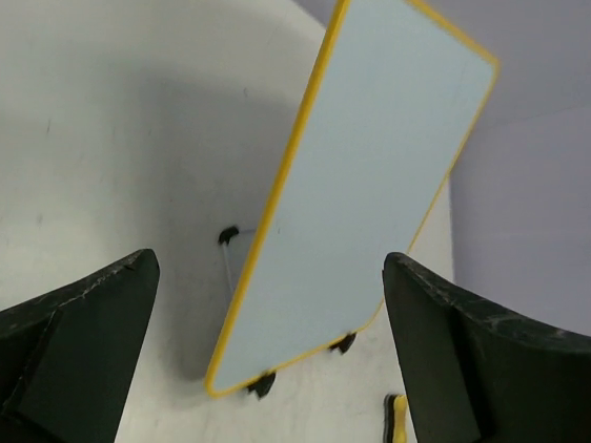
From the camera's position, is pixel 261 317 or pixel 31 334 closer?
pixel 31 334

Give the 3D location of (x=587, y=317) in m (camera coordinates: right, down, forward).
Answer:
(0.518, 0.171, 0.744)

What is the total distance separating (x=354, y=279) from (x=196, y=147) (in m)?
0.214

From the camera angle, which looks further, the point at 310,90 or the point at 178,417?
the point at 178,417

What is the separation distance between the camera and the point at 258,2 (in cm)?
48.9

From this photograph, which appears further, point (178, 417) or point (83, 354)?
point (178, 417)

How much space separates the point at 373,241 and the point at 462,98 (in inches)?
6.44

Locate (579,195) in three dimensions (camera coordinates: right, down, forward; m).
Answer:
(0.533, -0.049, 0.781)

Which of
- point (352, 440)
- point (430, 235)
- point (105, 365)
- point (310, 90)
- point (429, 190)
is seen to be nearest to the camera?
point (105, 365)

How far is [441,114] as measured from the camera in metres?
0.385

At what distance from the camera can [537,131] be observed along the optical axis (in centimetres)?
84.7

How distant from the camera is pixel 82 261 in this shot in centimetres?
31.5

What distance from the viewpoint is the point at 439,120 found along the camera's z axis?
38.8cm

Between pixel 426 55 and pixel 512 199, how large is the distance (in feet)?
2.099

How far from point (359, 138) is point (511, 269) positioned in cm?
66.5

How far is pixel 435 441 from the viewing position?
3.98 inches

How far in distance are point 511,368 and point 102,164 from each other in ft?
1.104

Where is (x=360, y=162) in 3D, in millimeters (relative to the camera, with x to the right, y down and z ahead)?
(53, -49, 339)

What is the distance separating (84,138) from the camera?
0.324m

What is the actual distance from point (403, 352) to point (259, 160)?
36.4cm

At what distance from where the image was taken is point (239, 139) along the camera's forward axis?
17.59 inches

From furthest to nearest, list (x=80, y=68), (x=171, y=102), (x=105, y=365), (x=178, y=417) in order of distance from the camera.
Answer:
(x=171, y=102), (x=178, y=417), (x=80, y=68), (x=105, y=365)

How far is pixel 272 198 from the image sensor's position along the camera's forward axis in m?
0.285
